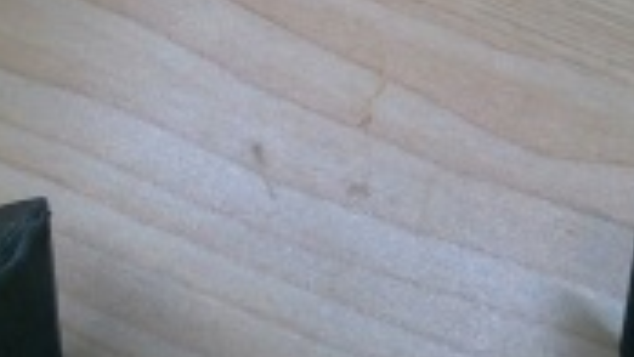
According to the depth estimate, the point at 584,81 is 12.8 cm from the camera.
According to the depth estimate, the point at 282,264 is 11.0 cm from the camera.
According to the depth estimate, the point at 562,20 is 13.4 cm from the camera.
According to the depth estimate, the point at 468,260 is 11.1 cm from the camera.
